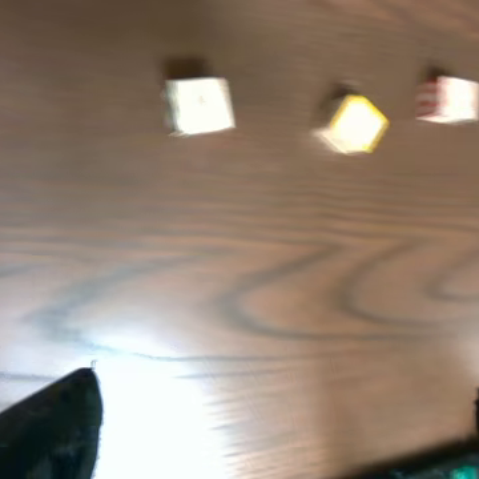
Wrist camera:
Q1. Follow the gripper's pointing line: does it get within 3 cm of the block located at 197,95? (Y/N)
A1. N

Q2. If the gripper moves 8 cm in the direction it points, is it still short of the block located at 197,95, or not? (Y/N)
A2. Y

